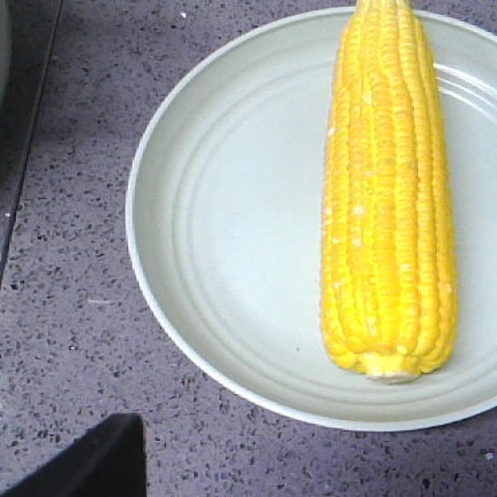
Compared with the jaws, is the bright cob on the left or the right? Reply in plain English.
Relative to my fingers, the bright cob is on my right.
In 3D, how far are the fingertips from the white plate at x=223, y=187 (mm)? A rough figure will do. Reply in plain English.
The gap from the gripper tips to the white plate at x=223, y=187 is around 190 millimetres.
how far forward must the claw go to be level with the bright cob
[mm] A rough figure will do. Reply in plain English.
The forward offset of the bright cob from the gripper's fingertips along the gripper's pointing direction is 118 millimetres.
Using the camera on my hand, how far up or down is the bright cob from where I point (mm)? A rough figure will do. Reply in plain English.
From the hand camera's perspective, the bright cob is offset from the gripper centerline by 5 millimetres up.
